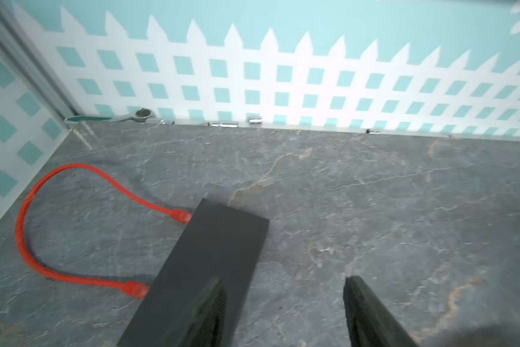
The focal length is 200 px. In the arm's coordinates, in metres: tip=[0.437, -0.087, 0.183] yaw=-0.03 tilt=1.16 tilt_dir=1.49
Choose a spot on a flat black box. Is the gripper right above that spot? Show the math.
Flat black box: at (208, 250)
Spot straight below the gripper: (265, 329)
Offset right in the image ≈ -0.074 m
Offset up in the image ≈ 0.071 m
Image right, in the arm's axes = (cos(yaw), sin(yaw)) = (cos(-0.03), sin(-0.03)) = (1.000, -0.030)
Image up, in the arm's axes = (-sin(yaw), cos(yaw)) = (0.030, 1.000)
Move = offset right * image right + offset up * image up = -0.074 * (1.000, -0.030) + 0.071 * (0.030, 1.000) = (-0.072, 0.073) m
New position = tip + move = (0.437, -0.087) + (-0.072, 0.073) = (0.365, -0.014) m
Length of the move = sqrt((-0.072)^2 + 0.073^2) = 0.103 m
Lined up (within 0.02 m)? 0.103 >= 0.02, so no
